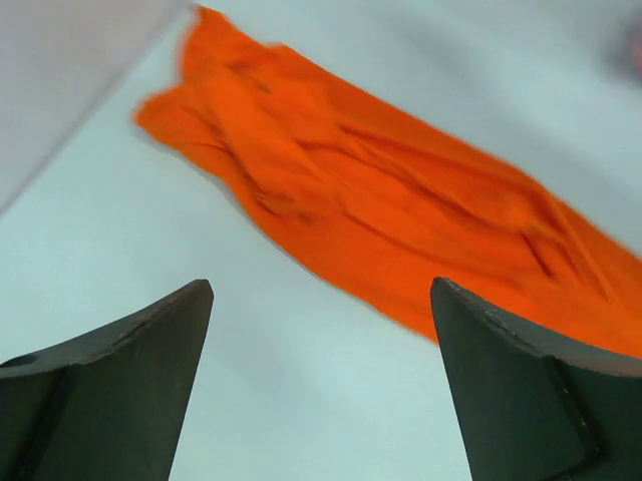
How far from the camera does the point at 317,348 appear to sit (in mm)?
370

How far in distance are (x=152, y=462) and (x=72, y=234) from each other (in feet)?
1.25

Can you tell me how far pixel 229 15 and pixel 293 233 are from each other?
9.88 inches

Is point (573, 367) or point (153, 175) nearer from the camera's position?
point (573, 367)

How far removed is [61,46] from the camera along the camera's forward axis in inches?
13.77

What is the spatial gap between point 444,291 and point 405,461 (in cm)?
28.4

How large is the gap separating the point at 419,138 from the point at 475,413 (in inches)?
12.58

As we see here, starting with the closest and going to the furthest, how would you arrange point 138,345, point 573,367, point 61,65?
point 573,367 < point 138,345 < point 61,65

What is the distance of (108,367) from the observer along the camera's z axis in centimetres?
7.9

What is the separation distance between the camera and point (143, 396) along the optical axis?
9.4 cm

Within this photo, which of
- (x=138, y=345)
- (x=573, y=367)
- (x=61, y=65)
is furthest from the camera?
(x=61, y=65)

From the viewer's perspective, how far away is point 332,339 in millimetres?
370

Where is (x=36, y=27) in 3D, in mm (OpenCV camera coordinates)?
(-238, -176, 325)

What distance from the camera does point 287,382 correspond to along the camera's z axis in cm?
36.8

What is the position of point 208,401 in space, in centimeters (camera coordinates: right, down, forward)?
(-11.0, 15.5, 37.3)

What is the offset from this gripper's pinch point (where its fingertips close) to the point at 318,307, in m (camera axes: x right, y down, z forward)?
(-0.003, 0.047, 0.227)

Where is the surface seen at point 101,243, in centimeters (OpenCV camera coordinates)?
(-22.9, 0.3, 40.2)

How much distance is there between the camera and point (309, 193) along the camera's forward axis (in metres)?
0.39

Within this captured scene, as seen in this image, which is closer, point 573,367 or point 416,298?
point 573,367

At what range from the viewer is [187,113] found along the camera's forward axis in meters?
0.41

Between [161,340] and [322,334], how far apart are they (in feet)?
0.92

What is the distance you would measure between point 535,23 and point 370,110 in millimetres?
191

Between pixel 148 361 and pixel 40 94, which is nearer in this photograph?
pixel 148 361

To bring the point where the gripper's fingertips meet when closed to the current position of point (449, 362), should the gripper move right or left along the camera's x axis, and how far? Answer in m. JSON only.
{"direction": "right", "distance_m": 0.043}

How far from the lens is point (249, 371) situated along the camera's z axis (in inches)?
14.69

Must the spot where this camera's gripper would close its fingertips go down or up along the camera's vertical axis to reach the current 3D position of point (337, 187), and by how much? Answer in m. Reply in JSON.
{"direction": "up", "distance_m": 0.069}

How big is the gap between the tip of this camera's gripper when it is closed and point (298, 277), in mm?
234
